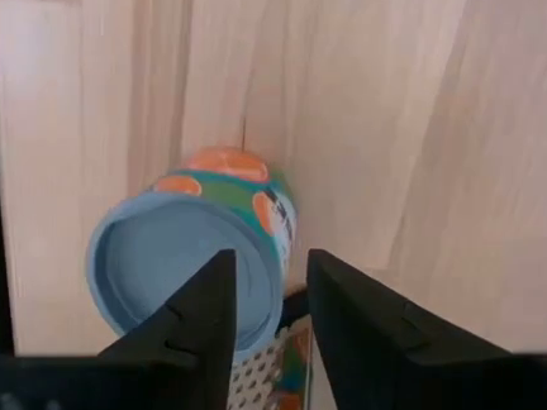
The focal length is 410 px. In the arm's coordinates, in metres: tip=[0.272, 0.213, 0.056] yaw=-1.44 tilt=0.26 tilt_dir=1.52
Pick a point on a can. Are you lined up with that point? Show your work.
Can: at (218, 206)
Where the gripper would land: (288, 248)
Offset right in the image ~ -0.020 m
Offset up in the image ~ 0.014 m
Image right, in the arm's axes = (cos(yaw), sin(yaw)) = (cos(-1.44), sin(-1.44)) = (0.130, -0.991)
Image up, in the arm's axes = (-sin(yaw), cos(yaw)) = (0.991, 0.130)
Move = offset right * image right + offset up * image up = -0.020 * (0.130, -0.991) + 0.014 * (0.991, 0.130) = (0.011, 0.022) m
New position = tip + move = (0.272, 0.213) + (0.011, 0.022) = (0.283, 0.235) m
Length of the move = sqrt(0.011**2 + 0.022**2) = 0.025 m
Lined up (within 0.02 m)? 0.025 >= 0.02, so no
